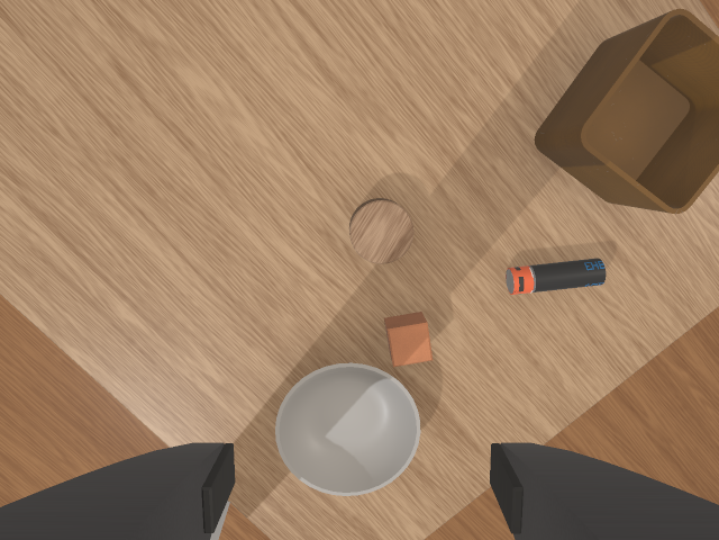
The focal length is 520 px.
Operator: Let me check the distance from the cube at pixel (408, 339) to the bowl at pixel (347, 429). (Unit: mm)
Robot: 101
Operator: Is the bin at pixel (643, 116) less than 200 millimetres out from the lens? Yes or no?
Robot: No.
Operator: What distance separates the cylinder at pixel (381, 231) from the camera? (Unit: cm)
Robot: 37.8
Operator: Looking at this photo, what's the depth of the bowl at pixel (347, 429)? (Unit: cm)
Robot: 43.0
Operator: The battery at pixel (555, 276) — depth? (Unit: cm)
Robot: 39.2
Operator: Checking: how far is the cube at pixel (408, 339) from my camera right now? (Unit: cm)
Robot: 38.8
